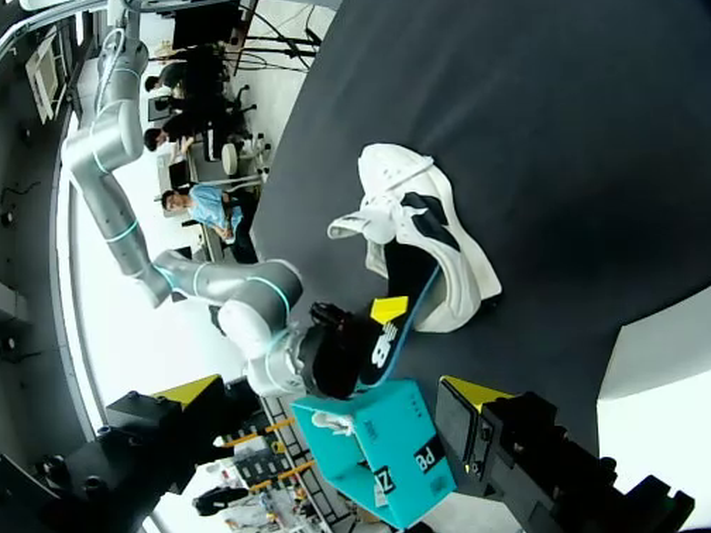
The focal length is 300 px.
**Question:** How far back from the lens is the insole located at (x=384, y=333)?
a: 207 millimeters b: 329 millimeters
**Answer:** b

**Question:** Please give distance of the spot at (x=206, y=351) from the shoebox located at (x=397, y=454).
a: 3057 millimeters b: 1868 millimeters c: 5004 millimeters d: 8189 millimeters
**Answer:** a

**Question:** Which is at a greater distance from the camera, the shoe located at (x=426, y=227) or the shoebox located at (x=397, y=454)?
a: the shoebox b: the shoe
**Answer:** a

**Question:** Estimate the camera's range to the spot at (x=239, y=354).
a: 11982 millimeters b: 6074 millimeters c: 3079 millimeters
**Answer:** c

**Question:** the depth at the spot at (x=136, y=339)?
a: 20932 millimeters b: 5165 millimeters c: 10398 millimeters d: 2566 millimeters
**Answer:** d

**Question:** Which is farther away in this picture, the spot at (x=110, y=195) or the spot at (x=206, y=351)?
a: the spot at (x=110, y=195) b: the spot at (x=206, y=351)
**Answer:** b

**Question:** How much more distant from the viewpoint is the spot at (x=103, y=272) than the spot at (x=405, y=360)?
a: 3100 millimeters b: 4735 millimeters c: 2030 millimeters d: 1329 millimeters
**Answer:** c

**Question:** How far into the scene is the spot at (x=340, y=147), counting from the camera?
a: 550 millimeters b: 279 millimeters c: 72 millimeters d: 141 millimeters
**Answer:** a

